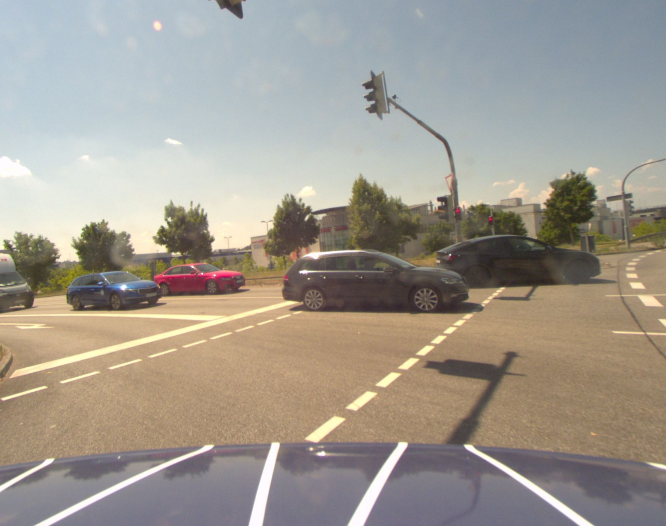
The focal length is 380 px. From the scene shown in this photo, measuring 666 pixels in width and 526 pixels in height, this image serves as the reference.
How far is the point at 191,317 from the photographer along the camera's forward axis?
10466 mm

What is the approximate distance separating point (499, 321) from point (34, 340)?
1111 cm

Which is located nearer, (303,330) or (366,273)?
(303,330)

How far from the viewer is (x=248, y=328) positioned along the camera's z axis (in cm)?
846

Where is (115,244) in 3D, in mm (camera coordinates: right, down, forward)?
(-26958, -2302, 42486)

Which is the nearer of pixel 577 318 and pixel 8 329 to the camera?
pixel 577 318

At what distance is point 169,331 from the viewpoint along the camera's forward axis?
8712mm

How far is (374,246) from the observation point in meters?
35.4

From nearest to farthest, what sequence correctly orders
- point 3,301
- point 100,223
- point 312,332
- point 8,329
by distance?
point 312,332
point 8,329
point 3,301
point 100,223

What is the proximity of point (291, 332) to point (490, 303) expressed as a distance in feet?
18.8

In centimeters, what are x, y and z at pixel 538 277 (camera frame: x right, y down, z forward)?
(604, 42, 1253)

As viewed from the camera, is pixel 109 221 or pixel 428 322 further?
pixel 109 221

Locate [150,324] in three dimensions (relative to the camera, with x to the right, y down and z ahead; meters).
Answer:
(-5.11, 1.71, 9.81)

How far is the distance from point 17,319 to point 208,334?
11826mm

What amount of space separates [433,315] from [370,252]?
2612 cm

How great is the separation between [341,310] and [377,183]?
29.1 m

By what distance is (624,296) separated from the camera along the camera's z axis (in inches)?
446

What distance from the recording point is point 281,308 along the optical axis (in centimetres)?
977

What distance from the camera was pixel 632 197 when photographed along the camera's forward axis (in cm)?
2964

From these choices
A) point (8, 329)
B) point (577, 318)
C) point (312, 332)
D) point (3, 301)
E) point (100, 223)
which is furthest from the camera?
point (100, 223)

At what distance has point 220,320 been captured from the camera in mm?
9708

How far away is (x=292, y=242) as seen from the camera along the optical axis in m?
40.9

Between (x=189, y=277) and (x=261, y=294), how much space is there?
3530mm
